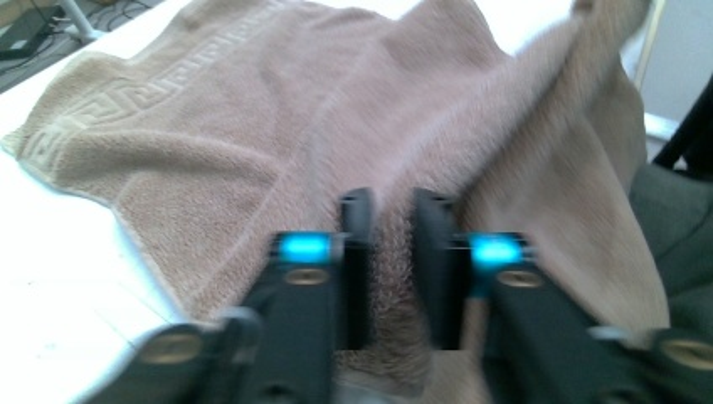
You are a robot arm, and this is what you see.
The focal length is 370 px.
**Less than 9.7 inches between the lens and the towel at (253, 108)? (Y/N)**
N

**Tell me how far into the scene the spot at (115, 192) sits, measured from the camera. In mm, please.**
278 millimeters

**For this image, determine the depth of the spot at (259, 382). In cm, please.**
4.5 centimeters

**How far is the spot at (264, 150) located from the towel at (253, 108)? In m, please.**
0.061 meters

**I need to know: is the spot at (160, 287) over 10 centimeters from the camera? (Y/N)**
Y

